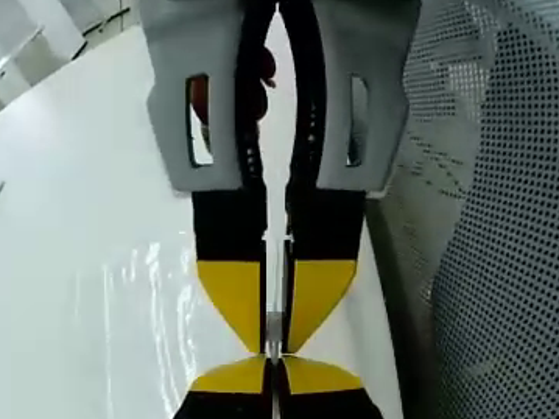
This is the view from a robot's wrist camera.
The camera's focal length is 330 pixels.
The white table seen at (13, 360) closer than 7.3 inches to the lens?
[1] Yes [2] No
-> [2] No
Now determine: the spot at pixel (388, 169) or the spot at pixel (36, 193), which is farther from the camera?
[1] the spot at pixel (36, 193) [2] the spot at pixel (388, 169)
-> [1] the spot at pixel (36, 193)
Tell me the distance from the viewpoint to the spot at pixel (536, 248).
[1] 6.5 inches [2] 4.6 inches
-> [2] 4.6 inches
